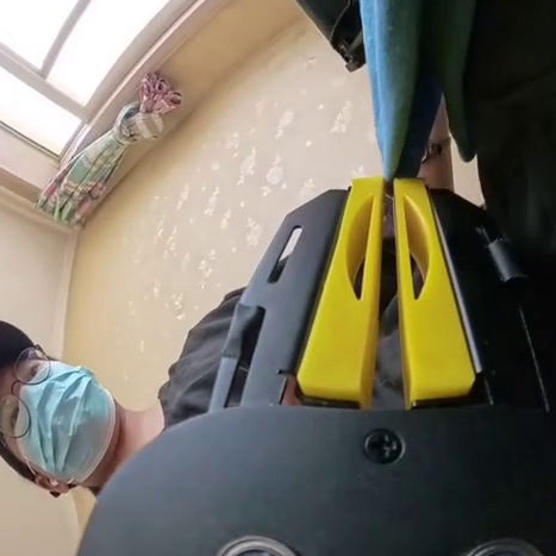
The distance separating the surface at x=81, y=158 and the surface at x=249, y=180 is roughly 4.0 feet.
Of the surface at x=81, y=158 and the surface at x=276, y=182, the more remote from the camera is the surface at x=81, y=158.
Going straight from the surface at x=174, y=20 to the surface at x=267, y=68 covers 1.7 feet.
